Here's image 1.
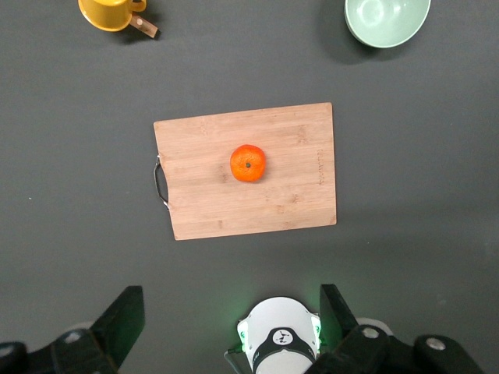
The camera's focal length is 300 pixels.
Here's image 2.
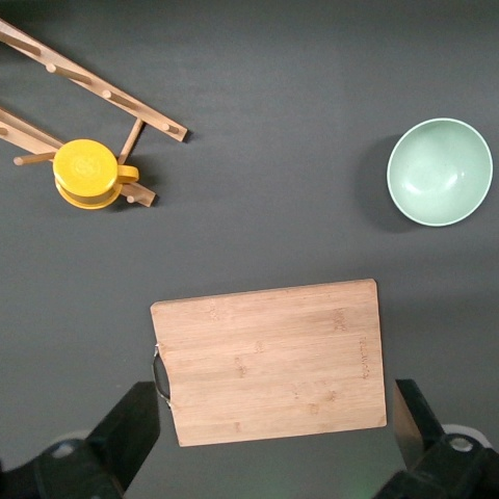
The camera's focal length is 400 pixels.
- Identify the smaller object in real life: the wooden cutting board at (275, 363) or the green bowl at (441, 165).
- The green bowl
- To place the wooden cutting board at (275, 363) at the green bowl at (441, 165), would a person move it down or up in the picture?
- Up
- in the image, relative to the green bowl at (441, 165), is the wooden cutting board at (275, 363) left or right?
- Left
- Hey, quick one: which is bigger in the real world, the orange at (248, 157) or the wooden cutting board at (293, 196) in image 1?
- The wooden cutting board
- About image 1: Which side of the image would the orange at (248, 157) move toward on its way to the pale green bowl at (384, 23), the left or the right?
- Right
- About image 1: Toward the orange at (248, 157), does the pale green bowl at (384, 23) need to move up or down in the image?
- Down
